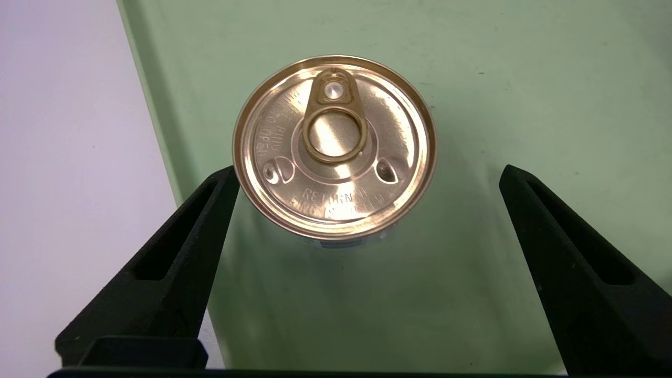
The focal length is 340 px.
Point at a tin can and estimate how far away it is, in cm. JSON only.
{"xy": [334, 134], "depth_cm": 11.3}
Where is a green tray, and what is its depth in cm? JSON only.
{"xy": [539, 75], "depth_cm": 16.0}
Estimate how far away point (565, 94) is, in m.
0.156
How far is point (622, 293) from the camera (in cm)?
6.9
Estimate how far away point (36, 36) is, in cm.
17.6
